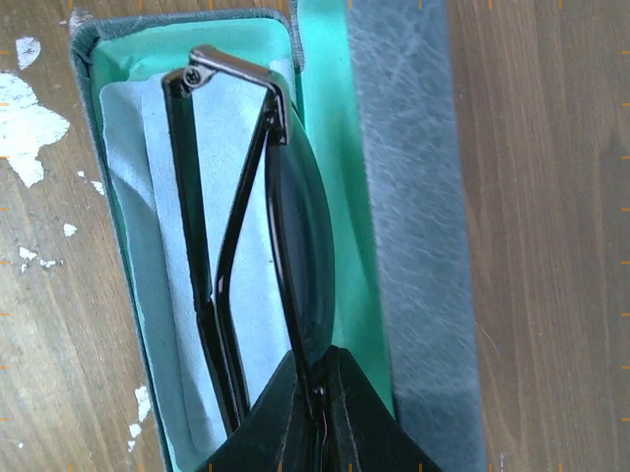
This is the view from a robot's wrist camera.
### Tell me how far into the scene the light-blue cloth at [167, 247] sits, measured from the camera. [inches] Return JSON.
{"value_in": 5.2}

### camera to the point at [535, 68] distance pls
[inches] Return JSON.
{"value_in": 6.1}

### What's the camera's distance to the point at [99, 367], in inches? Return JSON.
{"value_in": 5.4}

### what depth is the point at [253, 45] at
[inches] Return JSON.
{"value_in": 4.9}

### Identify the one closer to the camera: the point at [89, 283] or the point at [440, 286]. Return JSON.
{"value": "point at [440, 286]"}

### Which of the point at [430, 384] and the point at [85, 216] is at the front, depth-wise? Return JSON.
{"value": "point at [430, 384]"}

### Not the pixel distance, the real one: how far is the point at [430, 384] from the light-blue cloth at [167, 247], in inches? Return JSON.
{"value_in": 3.9}

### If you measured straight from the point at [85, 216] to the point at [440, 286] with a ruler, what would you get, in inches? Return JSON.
{"value_in": 4.8}

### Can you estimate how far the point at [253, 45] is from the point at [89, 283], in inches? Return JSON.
{"value_in": 3.9}

